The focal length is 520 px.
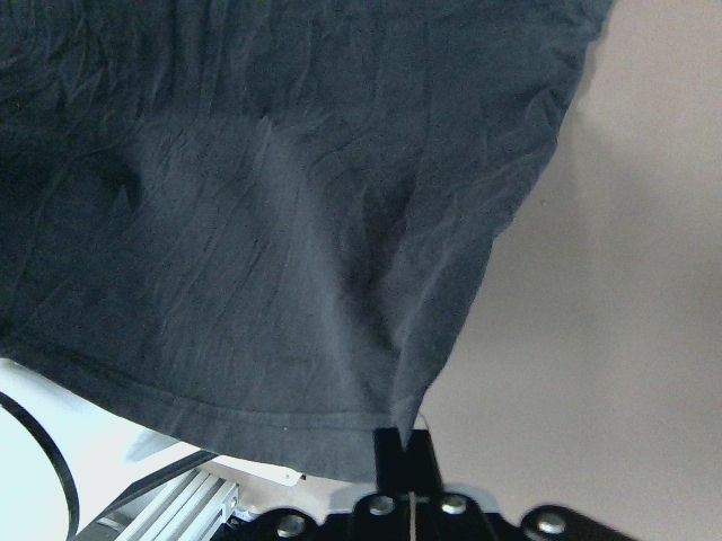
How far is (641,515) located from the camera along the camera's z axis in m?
0.34

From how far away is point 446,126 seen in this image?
0.29 m

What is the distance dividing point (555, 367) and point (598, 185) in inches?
4.71

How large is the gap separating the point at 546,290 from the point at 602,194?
67 mm

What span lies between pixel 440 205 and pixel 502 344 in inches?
4.58

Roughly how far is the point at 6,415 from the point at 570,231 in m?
0.33

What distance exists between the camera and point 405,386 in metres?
0.23

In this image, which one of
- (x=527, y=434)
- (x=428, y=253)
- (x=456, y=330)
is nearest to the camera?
(x=456, y=330)

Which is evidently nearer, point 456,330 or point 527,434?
point 456,330

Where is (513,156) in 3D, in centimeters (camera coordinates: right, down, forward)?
(8.5, -6.3, 29.2)

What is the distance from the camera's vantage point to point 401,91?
300mm

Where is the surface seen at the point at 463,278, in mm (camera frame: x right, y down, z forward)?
(51, 5, 265)

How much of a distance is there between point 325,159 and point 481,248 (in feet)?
0.35

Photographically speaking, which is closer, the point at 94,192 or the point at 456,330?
the point at 456,330

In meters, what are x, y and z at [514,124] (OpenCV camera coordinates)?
(0.085, -0.081, 0.292)

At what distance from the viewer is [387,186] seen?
0.994 ft

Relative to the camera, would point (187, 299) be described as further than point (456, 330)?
Yes

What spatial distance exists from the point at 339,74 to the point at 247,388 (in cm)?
19.5

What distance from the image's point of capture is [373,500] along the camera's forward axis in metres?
0.11

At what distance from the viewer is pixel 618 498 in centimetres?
34.6

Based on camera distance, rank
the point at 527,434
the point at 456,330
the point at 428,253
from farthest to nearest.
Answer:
the point at 527,434
the point at 428,253
the point at 456,330

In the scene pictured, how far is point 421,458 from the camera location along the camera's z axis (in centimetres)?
13.1

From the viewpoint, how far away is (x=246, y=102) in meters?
0.34
